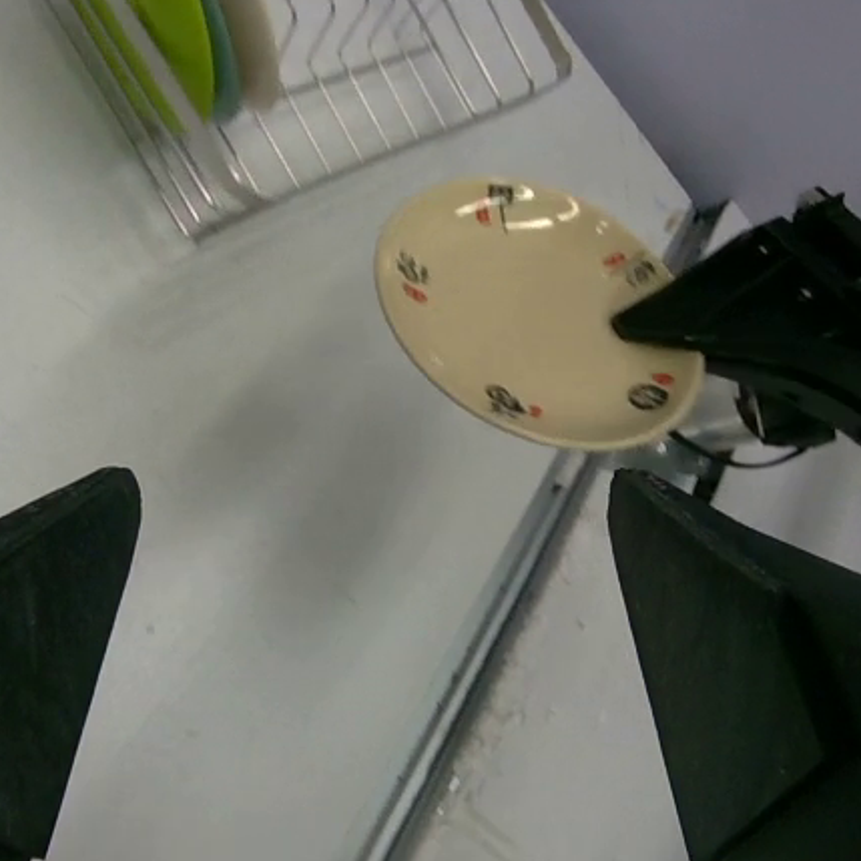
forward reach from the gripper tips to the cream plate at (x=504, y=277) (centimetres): 19.5
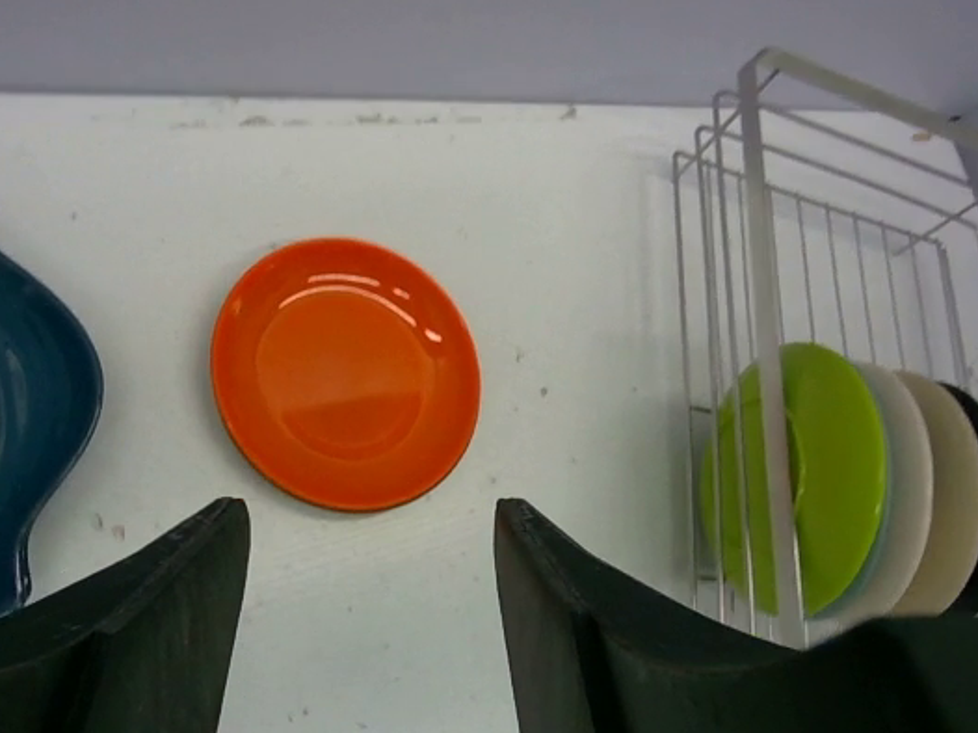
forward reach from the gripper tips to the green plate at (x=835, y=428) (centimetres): 14.2
